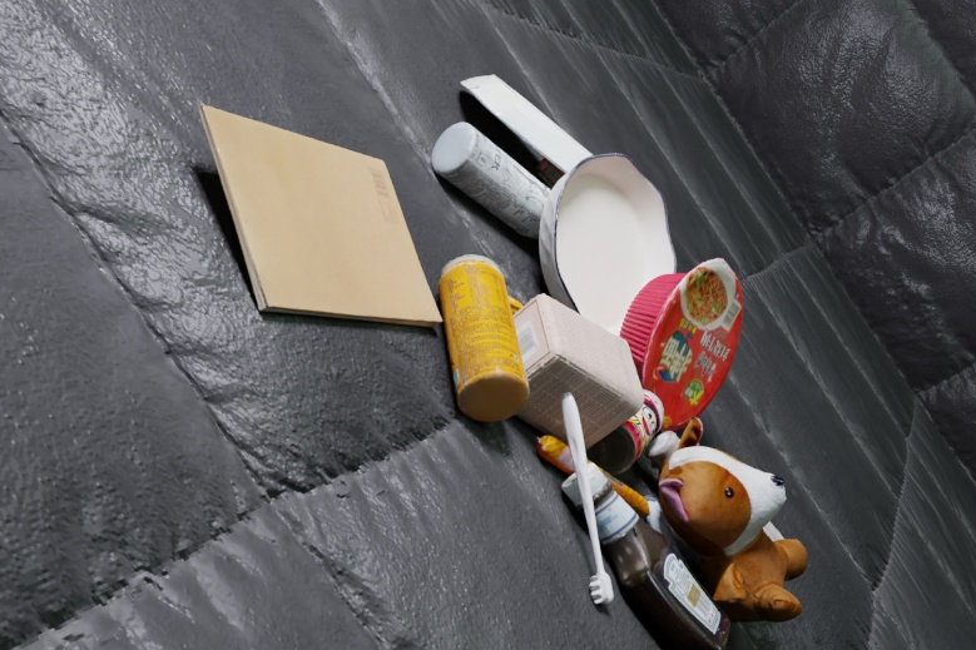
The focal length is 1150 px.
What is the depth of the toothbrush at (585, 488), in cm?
94.4
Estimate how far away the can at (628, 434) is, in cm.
110.8
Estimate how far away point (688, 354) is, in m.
1.216
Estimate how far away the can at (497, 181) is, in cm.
118.5
